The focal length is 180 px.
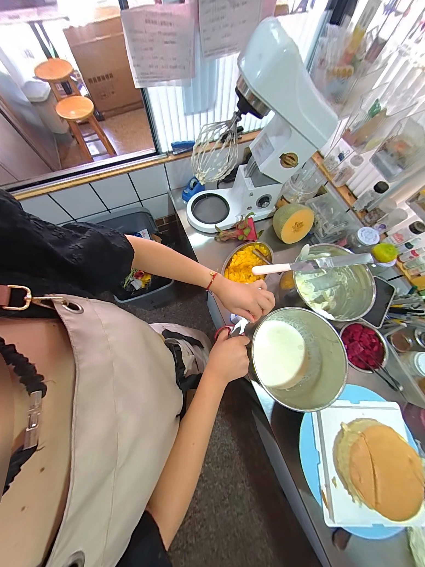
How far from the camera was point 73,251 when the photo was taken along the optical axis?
237 mm

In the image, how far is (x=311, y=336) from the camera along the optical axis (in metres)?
0.561

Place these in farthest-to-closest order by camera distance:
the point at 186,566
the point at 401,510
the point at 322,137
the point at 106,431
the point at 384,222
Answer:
the point at 186,566
the point at 384,222
the point at 322,137
the point at 401,510
the point at 106,431

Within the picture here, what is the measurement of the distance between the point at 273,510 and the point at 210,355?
1420 millimetres

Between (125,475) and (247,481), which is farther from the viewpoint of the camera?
(247,481)

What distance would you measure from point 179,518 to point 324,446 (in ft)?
1.229

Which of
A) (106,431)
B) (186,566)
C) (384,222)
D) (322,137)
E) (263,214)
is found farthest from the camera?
(186,566)

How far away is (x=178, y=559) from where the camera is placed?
1029 millimetres

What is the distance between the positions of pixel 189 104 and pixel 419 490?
1204 mm

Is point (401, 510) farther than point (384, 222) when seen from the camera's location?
No

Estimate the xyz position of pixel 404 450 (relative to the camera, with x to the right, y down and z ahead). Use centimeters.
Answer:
(42.4, 36.9, 39.9)

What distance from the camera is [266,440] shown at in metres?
1.050

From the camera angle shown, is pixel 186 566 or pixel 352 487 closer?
pixel 352 487

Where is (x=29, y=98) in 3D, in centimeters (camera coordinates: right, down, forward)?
(-158.9, -160.3, 156.7)

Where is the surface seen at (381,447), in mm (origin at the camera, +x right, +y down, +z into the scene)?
(373, 362, 400)

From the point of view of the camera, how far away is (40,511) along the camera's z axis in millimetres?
123

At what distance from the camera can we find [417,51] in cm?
145.8

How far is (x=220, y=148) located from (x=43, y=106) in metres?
2.164

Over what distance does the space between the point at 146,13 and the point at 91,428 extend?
82.3 cm

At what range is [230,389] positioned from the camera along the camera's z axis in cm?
117.2

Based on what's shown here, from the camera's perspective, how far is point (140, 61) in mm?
490

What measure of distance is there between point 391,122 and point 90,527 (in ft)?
3.126

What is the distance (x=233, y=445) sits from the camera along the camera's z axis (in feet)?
3.901
